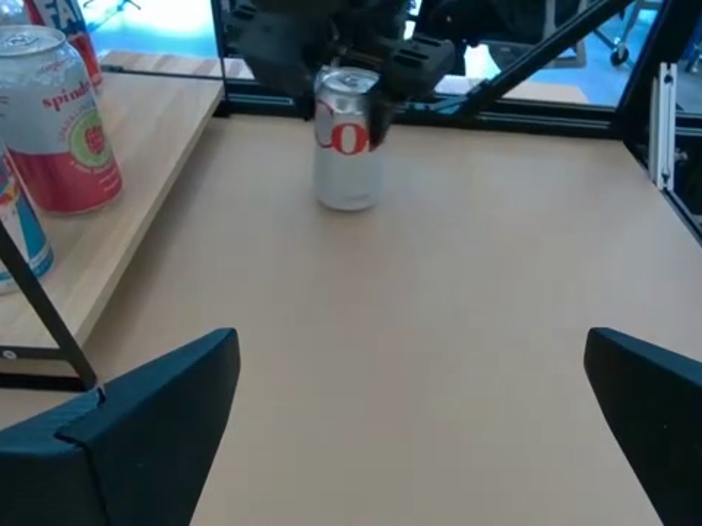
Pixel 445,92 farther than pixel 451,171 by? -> I'd say 10.3 centimetres.
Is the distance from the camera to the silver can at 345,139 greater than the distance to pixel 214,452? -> Yes.
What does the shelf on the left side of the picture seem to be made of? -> The shelf seems to be made of light-coloured wood.
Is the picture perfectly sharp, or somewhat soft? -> Somewhat soft
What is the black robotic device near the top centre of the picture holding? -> A white and red can
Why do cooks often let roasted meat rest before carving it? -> Resting helps the meat hold on to more of its juices when it is cut.
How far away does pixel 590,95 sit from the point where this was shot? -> 67.2 centimetres, roughly.
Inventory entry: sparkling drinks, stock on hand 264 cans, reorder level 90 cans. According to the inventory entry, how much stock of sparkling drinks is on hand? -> There are 264 cans of sparkling drinks on hand.
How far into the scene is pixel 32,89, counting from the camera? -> I'd say 30.8 centimetres.
